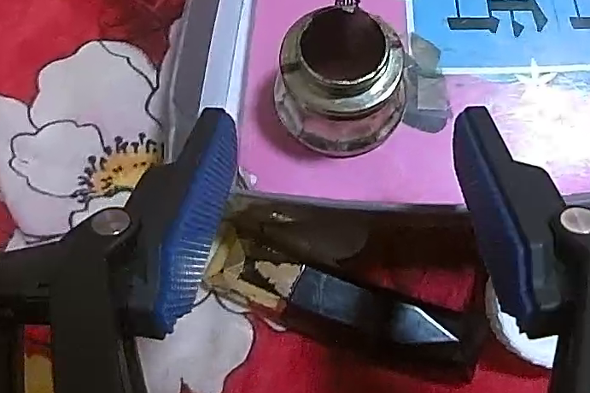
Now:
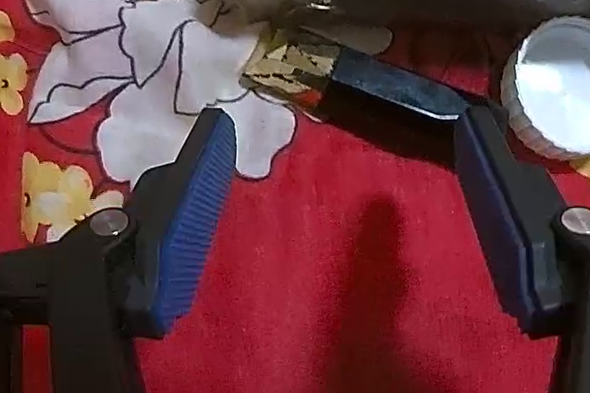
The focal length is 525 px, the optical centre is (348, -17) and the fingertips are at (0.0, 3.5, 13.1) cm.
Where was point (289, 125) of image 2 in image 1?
[246, 341]
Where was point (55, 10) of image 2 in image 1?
[8, 204]
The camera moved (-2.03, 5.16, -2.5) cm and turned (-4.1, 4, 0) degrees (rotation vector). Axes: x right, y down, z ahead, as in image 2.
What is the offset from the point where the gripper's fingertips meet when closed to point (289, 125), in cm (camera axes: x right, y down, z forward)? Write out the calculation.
In image 1: (246, 341)
Lens distortion: too large to triangulate
Depth by eye ~ 15.7 cm
Right of the camera ~ -1.8 cm
Down from the camera ~ 4.4 cm
From the fingertips = (right, down, depth) - fingertips = (-1.8, 4.4, 15.7) - (0.0, 3.5, 13.1) = (-1.8, 0.9, 2.6) cm
If I closed now, would that point be between the fingertips? no
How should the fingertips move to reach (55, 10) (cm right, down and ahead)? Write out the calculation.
In image 1: (8, 204)
Lens distortion: too large to triangulate
Depth by eye ~ 15.1 cm
Right of the camera ~ -9.5 cm
Down from the camera ~ 0.9 cm
From the fingertips = (right, down, depth) - fingertips = (-9.5, 0.9, 15.1) - (0.0, 3.5, 13.1) = (-9.5, -2.6, 2.0) cm
If I closed now, would that point be between the fingertips? no
